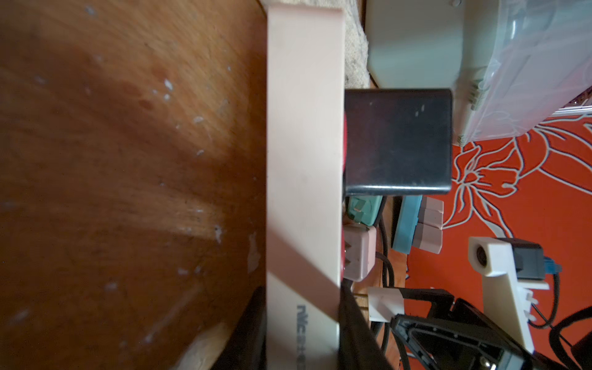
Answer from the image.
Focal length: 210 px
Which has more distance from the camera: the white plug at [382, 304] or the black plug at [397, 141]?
The white plug.

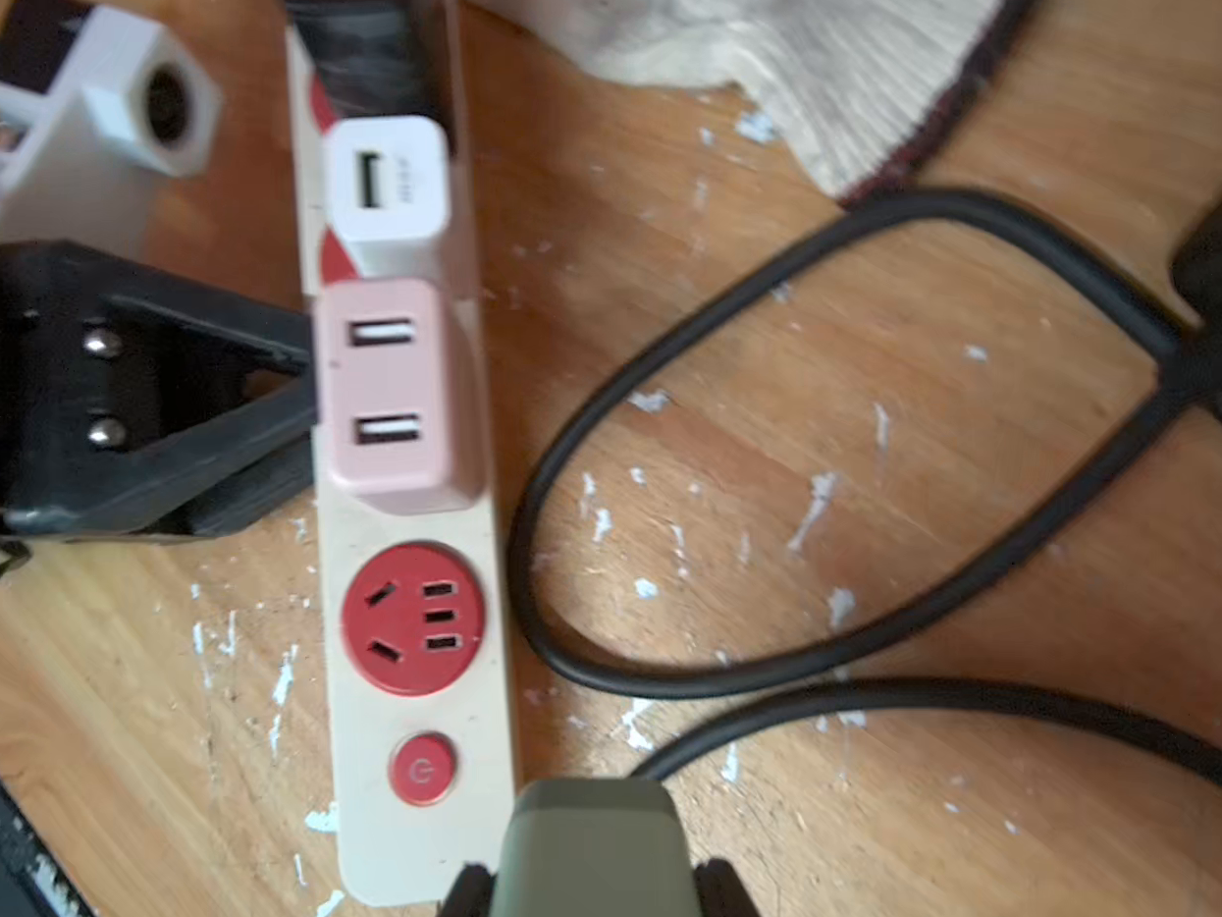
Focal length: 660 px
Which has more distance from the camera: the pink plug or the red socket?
The red socket.

